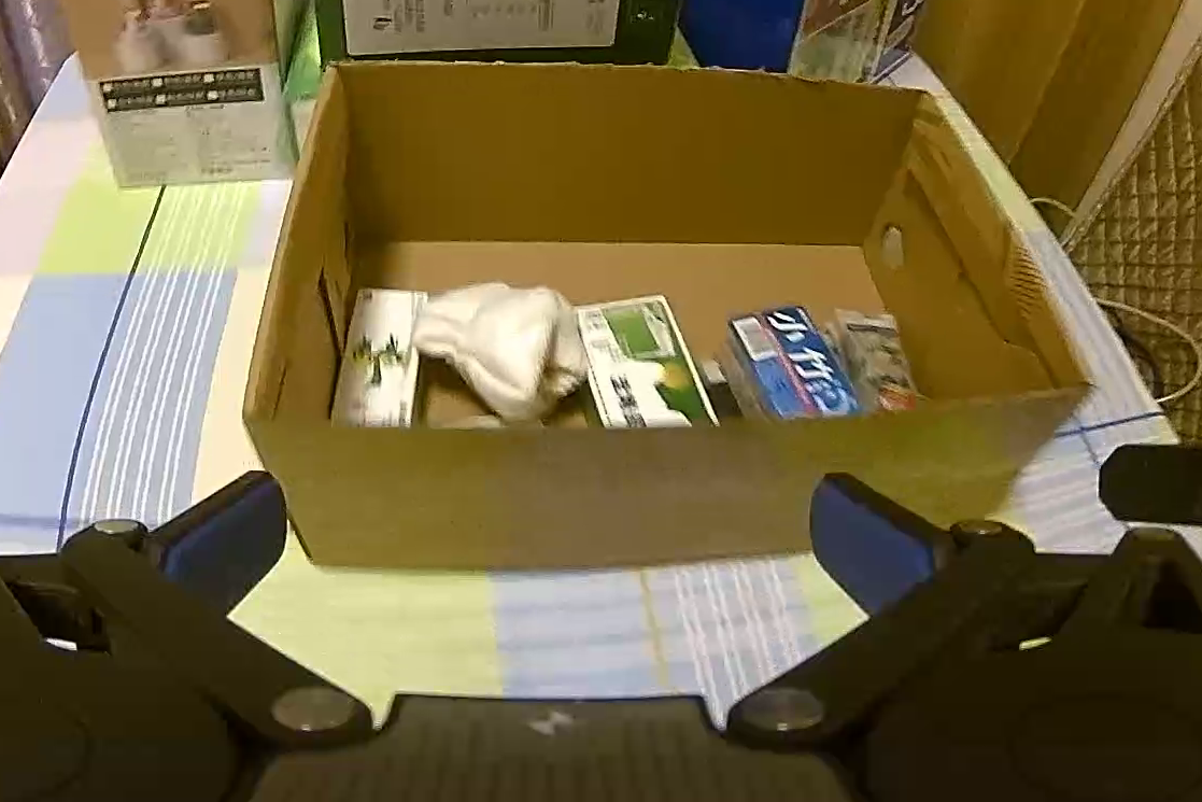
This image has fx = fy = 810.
From a fixed spot the same distance from both, which of the cardboard box seen at <753, 191> or the white cloth seen at <508, 341> would need more zoom to fill the frame?
=> The white cloth.
Two boxes are each made to snugly fit one item, the white cloth seen at <508, 341> or the cardboard box seen at <753, 191>. Which box is made for the white cloth seen at <508, 341>, the smaller box or the bigger box?
=> The smaller box.
